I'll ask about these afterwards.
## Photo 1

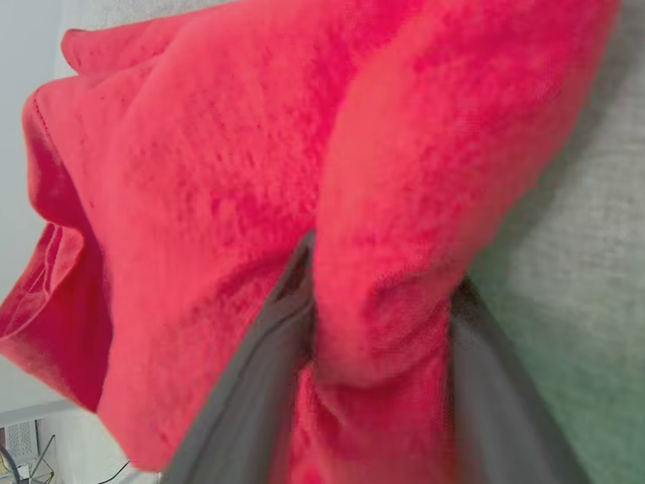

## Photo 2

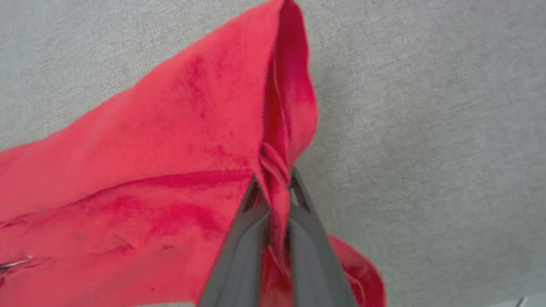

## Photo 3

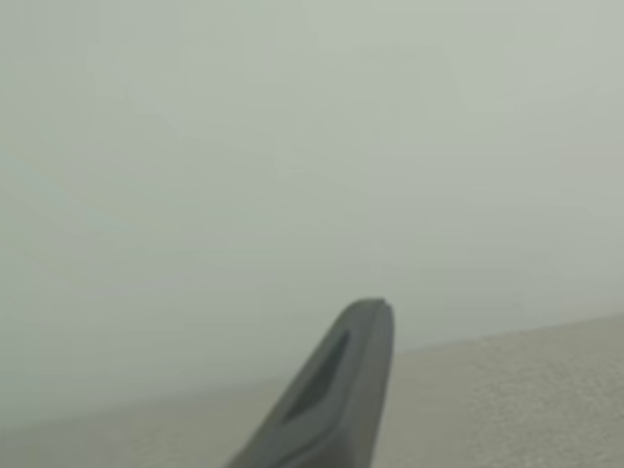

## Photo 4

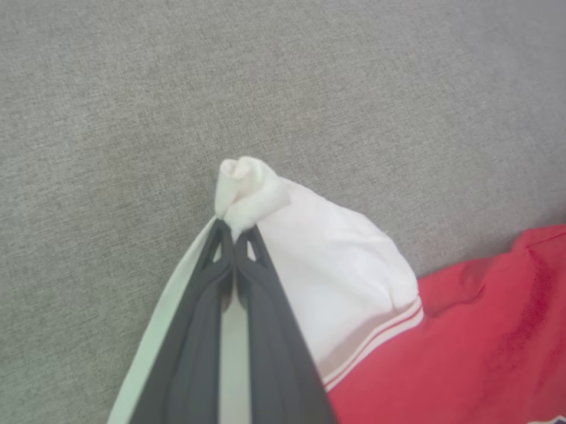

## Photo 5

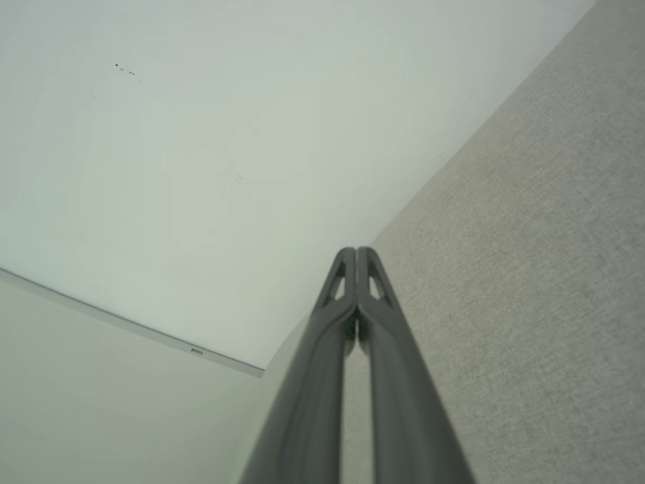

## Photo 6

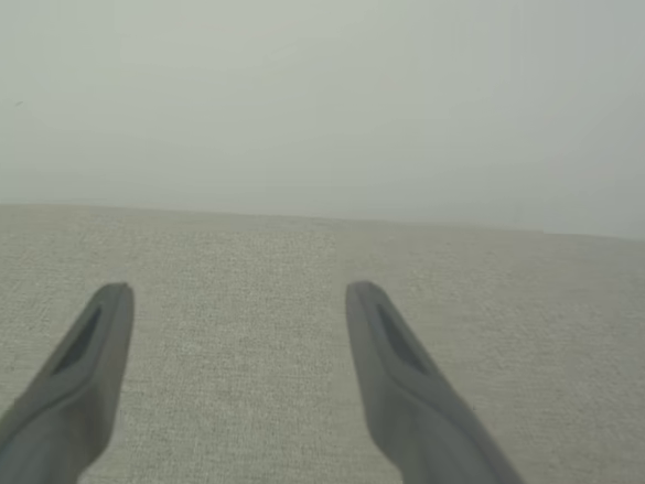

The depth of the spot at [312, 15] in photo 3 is 529 millimeters.
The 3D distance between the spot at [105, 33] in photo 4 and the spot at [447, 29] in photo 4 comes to 269 millimeters.
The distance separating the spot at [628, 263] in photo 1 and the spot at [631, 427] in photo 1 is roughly 28 millimeters.
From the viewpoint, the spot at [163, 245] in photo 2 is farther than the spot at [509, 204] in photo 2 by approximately 35 millimeters.
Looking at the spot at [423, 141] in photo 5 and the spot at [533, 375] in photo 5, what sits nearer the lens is the spot at [533, 375] in photo 5.
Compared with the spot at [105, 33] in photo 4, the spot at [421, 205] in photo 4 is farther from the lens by 49 millimeters.
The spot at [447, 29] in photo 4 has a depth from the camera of 253 millimeters.
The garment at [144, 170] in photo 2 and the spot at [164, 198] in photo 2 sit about 28 millimeters from each other.
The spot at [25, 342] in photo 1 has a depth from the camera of 165 millimeters.
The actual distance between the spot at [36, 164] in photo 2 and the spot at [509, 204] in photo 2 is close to 303 millimeters.
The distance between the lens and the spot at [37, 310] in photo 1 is 167 millimeters.
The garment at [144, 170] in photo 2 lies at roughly 150 millimeters from the camera.
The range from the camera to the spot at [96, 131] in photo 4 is 142 millimeters.
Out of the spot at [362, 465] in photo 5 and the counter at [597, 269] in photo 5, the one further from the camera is the spot at [362, 465] in photo 5.
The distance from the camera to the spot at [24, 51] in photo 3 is 530 millimeters.
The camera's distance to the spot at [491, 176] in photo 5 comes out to 298 millimeters.
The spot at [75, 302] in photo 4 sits 127 millimeters from the camera.
